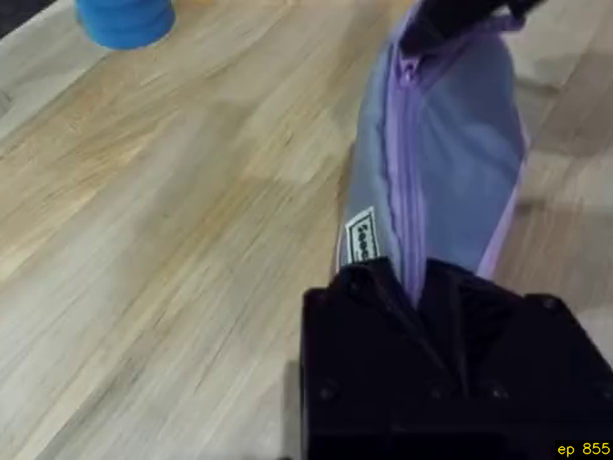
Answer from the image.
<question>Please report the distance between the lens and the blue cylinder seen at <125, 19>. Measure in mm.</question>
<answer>roughly 355 millimeters</answer>
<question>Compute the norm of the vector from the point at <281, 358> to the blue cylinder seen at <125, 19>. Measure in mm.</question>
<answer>roughly 283 millimeters</answer>
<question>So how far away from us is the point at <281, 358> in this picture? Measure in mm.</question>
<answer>roughly 257 millimeters</answer>
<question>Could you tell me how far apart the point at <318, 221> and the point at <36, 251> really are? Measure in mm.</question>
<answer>roughly 178 millimeters</answer>
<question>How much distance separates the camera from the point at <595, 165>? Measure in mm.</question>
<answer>roughly 330 millimeters</answer>
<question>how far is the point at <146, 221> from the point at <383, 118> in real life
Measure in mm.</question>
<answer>roughly 171 millimeters</answer>
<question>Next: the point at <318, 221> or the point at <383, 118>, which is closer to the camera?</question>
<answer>the point at <383, 118></answer>
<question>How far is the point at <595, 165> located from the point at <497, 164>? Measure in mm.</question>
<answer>roughly 147 millimeters</answer>
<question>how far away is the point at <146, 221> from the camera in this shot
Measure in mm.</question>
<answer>roughly 298 millimeters</answer>
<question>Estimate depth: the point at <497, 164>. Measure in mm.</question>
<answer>roughly 230 millimeters</answer>
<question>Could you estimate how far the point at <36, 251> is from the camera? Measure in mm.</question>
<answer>roughly 285 millimeters</answer>
